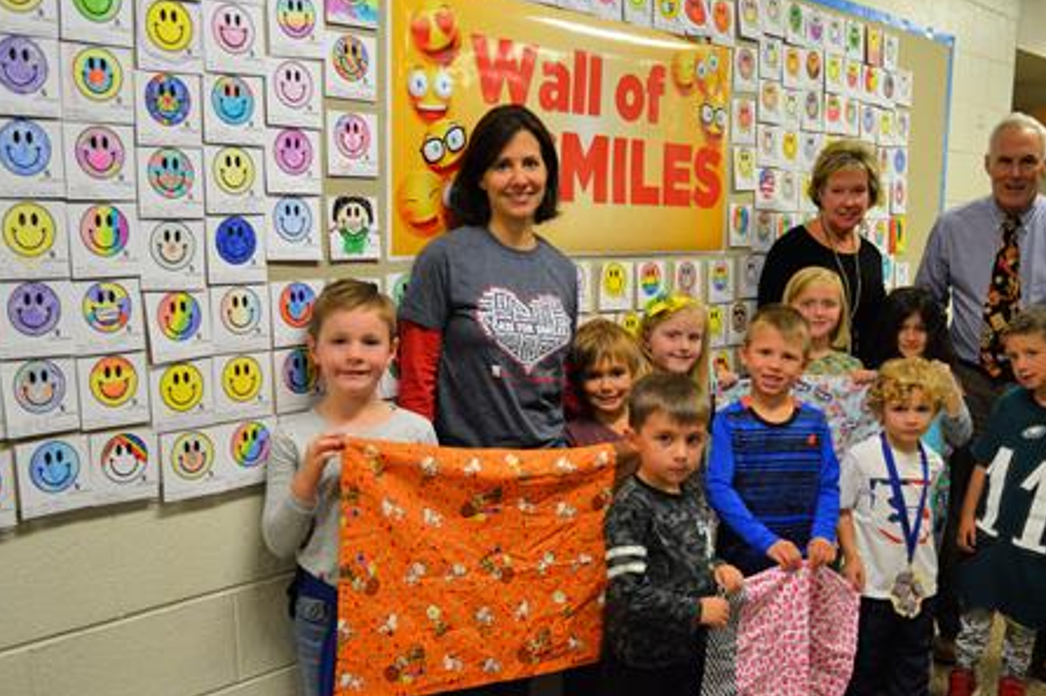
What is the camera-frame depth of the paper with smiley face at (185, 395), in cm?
196.8
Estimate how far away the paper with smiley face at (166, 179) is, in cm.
189.8
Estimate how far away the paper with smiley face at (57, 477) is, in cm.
180.7
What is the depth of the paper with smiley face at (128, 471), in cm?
190.1
